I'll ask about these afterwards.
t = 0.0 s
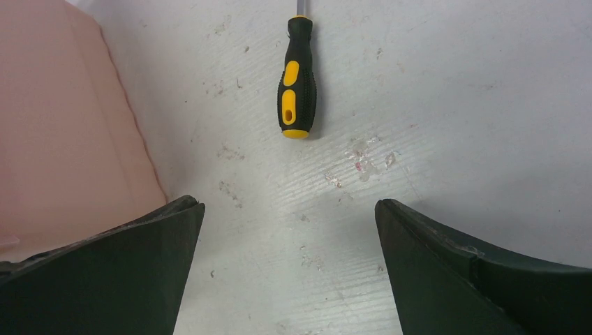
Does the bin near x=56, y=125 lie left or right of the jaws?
Left.
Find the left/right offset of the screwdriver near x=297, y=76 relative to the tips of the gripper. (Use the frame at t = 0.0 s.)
Right: 0.5 cm.
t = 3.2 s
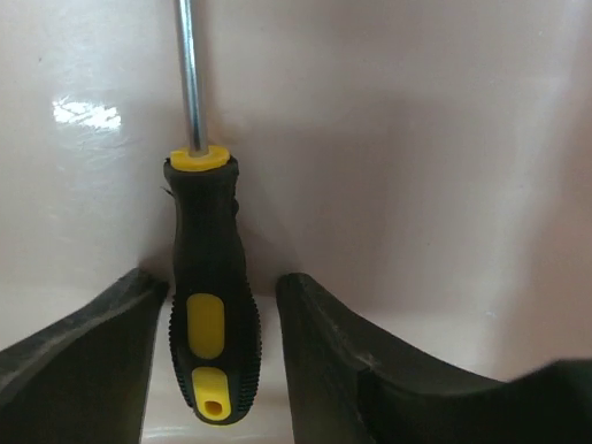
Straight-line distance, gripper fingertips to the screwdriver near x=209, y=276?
Around 2.6 cm.
